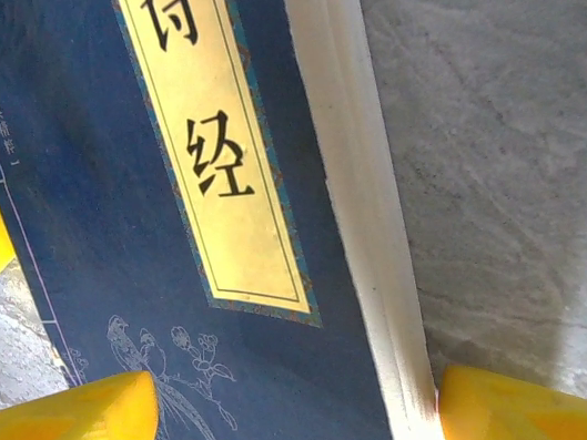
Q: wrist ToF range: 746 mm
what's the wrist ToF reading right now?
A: The wrist ToF reads 746 mm.
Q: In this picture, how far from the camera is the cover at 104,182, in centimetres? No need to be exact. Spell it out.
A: eleven centimetres
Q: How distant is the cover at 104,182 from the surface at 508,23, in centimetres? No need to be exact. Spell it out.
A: ten centimetres
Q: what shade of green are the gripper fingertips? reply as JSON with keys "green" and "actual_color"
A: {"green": false, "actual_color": "yellow-orange"}
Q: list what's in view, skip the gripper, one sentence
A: There's a dark blue book with a Chinese title on its label and a line drawing of birds and flowers on its cover.
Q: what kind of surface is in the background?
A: It's a grey, stone-like surface with a mottled texture.
